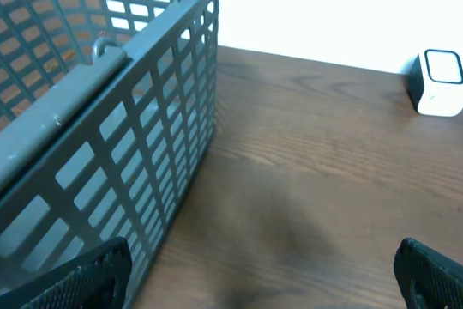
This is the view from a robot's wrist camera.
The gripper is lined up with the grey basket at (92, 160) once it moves 4 inches left and 0 inches up.
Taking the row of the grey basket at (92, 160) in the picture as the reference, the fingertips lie below it.
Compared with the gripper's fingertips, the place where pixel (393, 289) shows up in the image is lower.
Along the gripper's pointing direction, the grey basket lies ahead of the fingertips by 3 inches.
